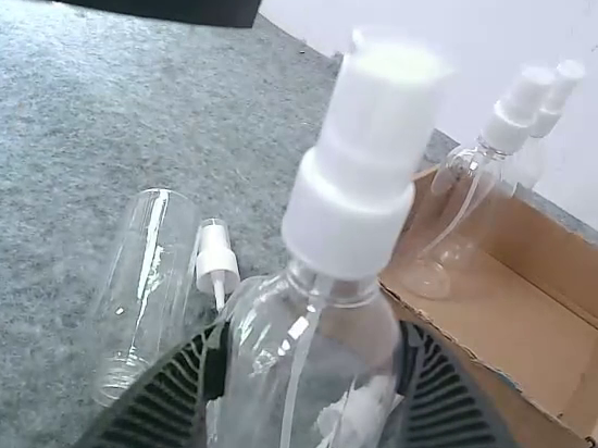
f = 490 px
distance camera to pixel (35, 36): 0.459 metres
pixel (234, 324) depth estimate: 0.122 metres
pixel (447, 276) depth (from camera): 0.352 metres
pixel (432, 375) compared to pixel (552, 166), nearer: Pixel (432, 375)
